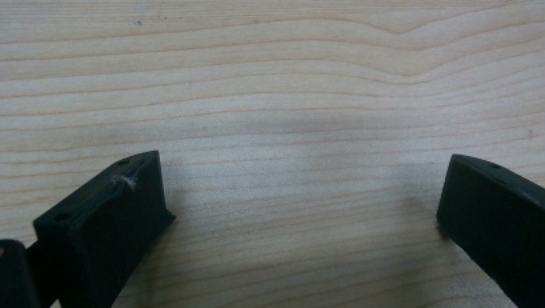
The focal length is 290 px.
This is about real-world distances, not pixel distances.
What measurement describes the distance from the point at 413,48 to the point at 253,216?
0.103m

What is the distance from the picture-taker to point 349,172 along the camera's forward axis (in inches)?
4.09

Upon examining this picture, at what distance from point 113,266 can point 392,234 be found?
0.080m

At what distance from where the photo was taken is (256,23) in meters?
0.136

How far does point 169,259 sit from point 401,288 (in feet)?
0.238

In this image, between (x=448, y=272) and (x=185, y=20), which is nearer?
(x=448, y=272)

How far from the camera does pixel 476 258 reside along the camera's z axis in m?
0.072

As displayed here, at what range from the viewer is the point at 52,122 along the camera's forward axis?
114 mm

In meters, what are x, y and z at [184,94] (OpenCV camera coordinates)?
(-0.036, -0.025, 0.119)

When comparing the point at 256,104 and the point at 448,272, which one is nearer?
the point at 448,272

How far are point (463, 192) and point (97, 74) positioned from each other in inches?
5.54

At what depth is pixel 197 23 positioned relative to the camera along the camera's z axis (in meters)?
0.136

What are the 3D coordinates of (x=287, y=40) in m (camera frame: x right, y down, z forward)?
(0.007, -0.051, 0.131)

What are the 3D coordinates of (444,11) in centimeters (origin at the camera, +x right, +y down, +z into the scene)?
(8.4, -6.9, 13.9)

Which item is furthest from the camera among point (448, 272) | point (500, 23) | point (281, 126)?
point (500, 23)

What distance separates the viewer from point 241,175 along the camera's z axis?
104 millimetres

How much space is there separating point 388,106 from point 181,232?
9.1cm

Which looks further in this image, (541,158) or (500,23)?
(500,23)

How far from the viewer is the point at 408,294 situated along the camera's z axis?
0.284ft

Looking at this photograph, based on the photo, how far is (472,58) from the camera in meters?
0.126

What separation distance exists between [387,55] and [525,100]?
0.058 meters

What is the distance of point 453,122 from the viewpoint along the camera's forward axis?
11.2cm

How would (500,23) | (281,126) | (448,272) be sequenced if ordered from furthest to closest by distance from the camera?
1. (500,23)
2. (281,126)
3. (448,272)
